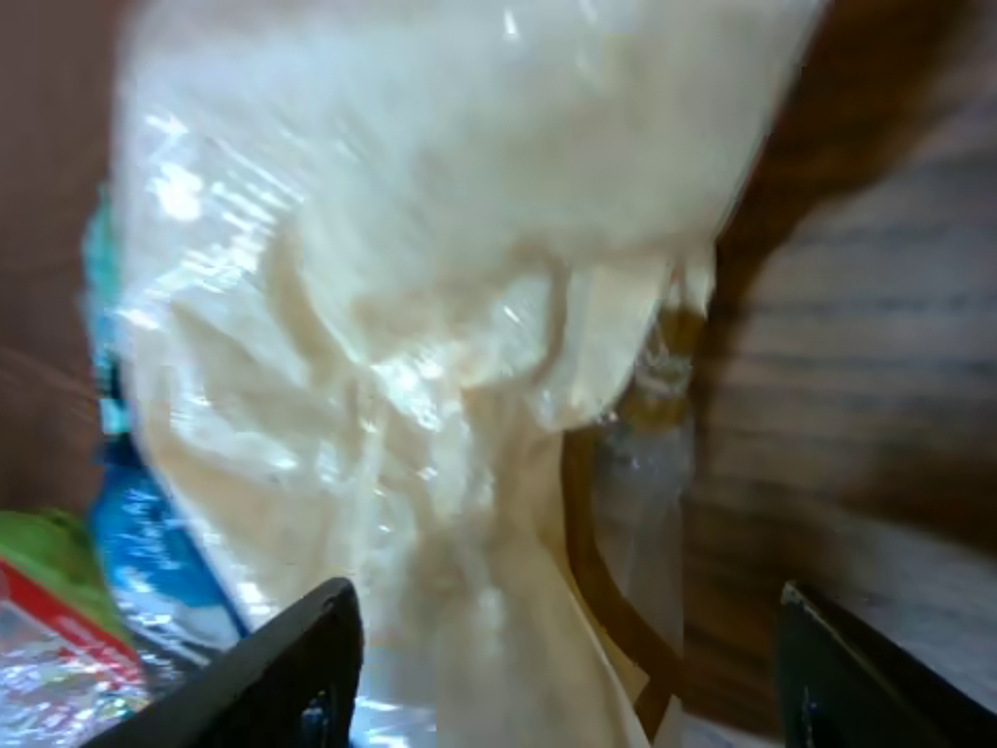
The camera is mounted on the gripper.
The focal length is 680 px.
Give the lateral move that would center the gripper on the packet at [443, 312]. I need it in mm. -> About 18 mm to the left.
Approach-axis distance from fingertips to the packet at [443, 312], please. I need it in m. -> Roughly 0.026 m ahead of the tips.
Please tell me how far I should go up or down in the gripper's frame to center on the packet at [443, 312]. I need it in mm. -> You'd move 36 mm up.
